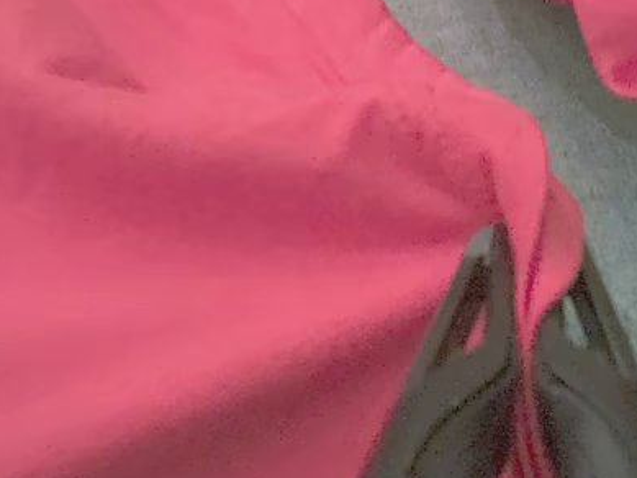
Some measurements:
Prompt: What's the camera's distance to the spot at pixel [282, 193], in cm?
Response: 13.9 cm

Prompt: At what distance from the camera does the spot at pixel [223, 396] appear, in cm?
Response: 12.6 cm

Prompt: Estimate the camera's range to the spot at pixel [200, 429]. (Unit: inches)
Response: 5.0 in

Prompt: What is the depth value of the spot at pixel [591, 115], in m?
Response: 0.165 m

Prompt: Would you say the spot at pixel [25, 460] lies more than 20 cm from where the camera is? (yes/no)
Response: no

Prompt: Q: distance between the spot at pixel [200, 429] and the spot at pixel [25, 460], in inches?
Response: 0.9 in

